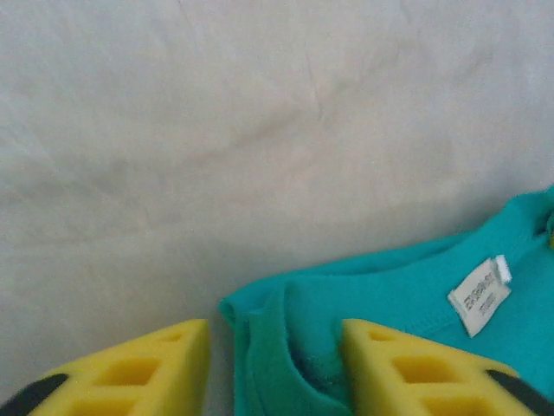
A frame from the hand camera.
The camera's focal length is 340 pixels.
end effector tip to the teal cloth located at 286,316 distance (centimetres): 0.9
